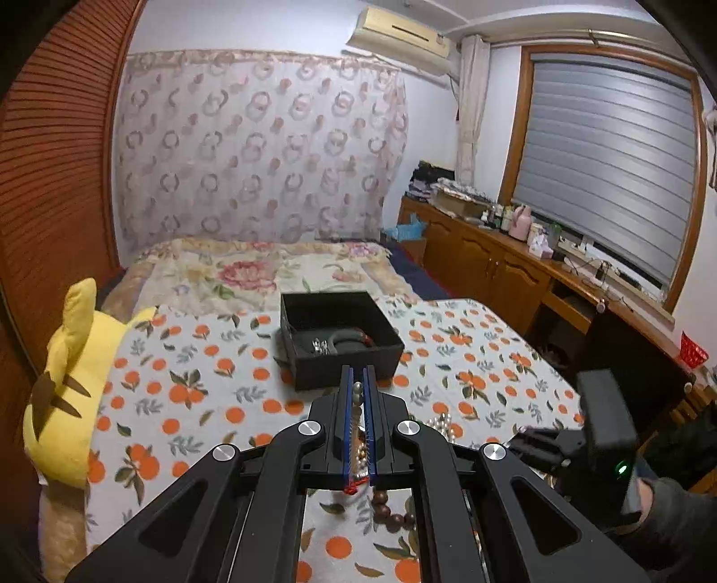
### From where this photo was taken, how far away is pixel (370, 529)? No need to be exact. Tell me briefly.
0.2 meters from the camera.

### Could you estimate how much farther pixel (377, 93) is from the camera than pixel (170, 392)? No need to be exact. Tell me briefly.
Roughly 1.5 meters farther from the camera.

### Is pixel (500, 116) nearer than 0.9 meters to the camera or not?
no

### How much distance lies between pixel (370, 529) and pixel (494, 334), point to point? No need to be exact. Tell me briefly.
~0.4 meters

### Please tell me the depth of pixel (334, 145) as seen from the camera. No need to be exact. Answer in a sentence.
The camera is 1.9 meters from pixel (334, 145).

